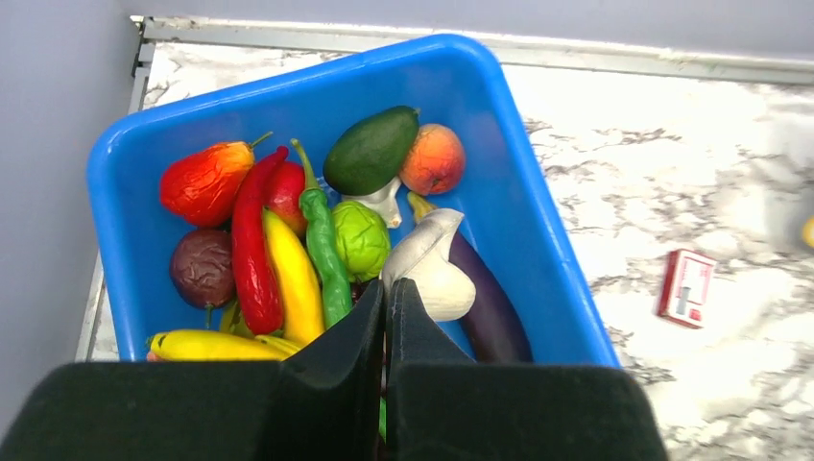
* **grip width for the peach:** 52 mm.
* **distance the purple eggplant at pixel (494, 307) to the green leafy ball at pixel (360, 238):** 127 mm.
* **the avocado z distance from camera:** 339 mm.
